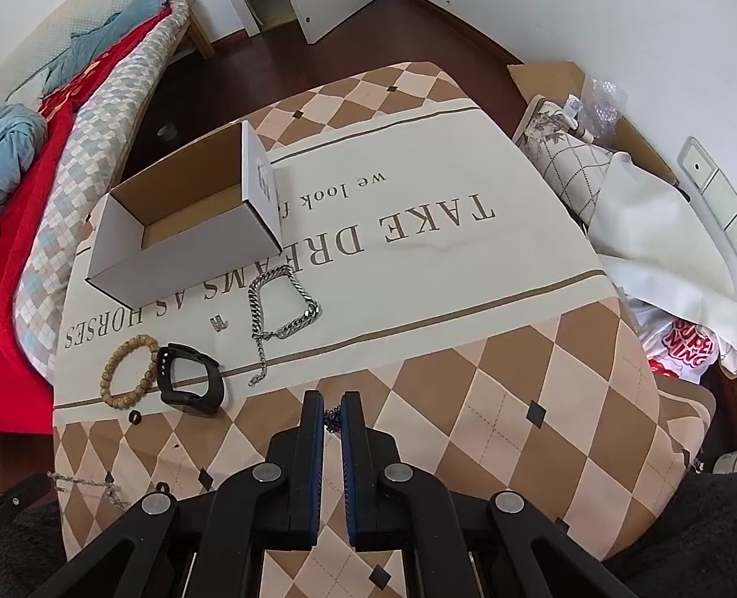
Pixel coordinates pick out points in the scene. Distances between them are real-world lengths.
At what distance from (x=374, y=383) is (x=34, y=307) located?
1.645 ft

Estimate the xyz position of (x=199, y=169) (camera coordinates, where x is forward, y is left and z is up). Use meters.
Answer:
(0.328, 0.173, 0.138)

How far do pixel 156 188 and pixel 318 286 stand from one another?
0.22 meters

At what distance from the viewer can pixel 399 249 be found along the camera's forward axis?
0.28 meters

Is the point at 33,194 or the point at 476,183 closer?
the point at 476,183

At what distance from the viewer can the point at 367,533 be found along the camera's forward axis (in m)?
0.06

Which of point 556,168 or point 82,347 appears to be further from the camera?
point 556,168

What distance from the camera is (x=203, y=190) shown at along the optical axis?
352mm

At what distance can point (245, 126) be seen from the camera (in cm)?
29.1

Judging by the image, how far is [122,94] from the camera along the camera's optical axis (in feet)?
2.21

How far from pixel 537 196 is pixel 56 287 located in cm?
63.1

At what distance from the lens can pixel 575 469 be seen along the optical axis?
189 mm

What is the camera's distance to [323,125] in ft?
1.24

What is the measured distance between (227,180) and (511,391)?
33.8 cm

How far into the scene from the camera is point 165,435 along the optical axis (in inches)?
9.77

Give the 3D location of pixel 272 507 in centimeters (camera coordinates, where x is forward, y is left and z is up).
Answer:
(6.5, 1.9, -4.5)

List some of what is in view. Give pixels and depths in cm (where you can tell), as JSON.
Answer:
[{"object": "heavy silver chain", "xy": [283, 310]}, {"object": "small clasp", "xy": [218, 323], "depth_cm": 28.0}, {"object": "thin dark chain", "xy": [332, 419]}]

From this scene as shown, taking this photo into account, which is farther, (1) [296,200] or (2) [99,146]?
(2) [99,146]
